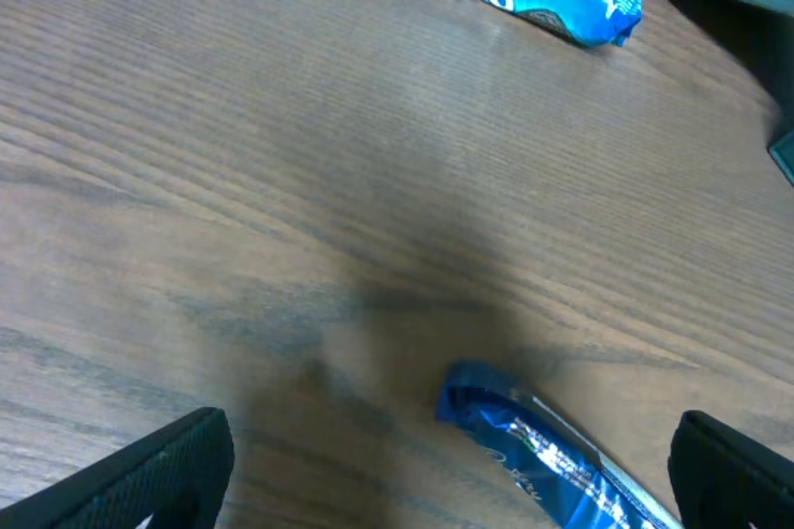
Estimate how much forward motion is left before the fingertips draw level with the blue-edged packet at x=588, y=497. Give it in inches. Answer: 2 inches.
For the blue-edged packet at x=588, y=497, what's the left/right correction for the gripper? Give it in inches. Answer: Right by 2 inches.
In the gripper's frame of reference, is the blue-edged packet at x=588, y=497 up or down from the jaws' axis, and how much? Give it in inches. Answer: Down by 3 inches.
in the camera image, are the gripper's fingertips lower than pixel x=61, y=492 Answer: No.
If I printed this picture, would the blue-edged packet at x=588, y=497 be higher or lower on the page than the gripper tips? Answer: Lower.
